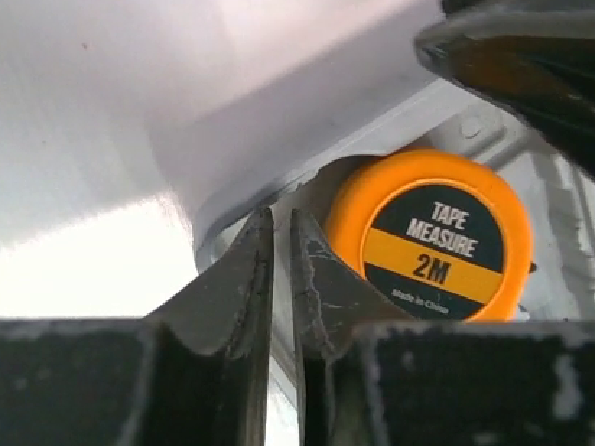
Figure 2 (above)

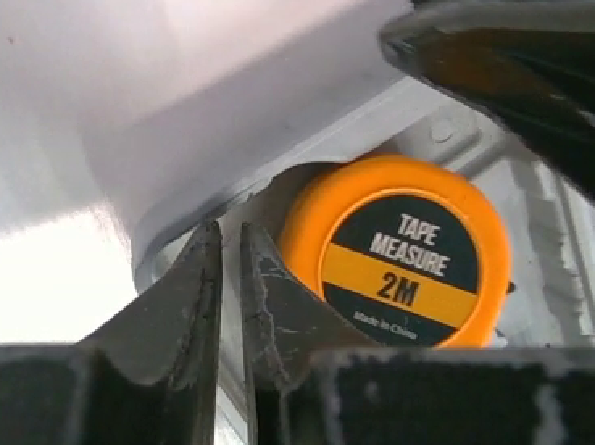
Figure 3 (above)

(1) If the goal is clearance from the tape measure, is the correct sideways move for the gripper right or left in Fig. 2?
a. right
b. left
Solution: b
